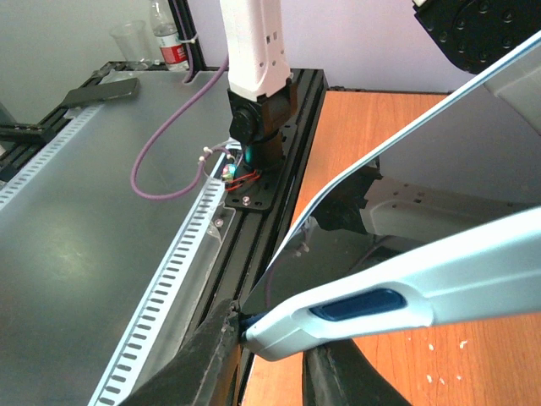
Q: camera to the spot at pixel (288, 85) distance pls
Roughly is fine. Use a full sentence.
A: Seen from the camera, the spot at pixel (288, 85) lies at a depth of 0.41 meters.
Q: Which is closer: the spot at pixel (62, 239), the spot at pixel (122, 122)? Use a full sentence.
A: For the spot at pixel (62, 239) versus the spot at pixel (122, 122), closer to the camera is the spot at pixel (62, 239).
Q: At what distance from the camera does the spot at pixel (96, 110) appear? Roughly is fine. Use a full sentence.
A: The depth of the spot at pixel (96, 110) is 0.72 meters.
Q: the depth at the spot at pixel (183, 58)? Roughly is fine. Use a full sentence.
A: Measured from the camera, the spot at pixel (183, 58) is 0.77 meters away.
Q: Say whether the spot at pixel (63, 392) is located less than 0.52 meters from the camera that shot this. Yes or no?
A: Yes.
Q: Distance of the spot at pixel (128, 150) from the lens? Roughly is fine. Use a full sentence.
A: Relative to the camera, the spot at pixel (128, 150) sits at a depth of 0.61 meters.
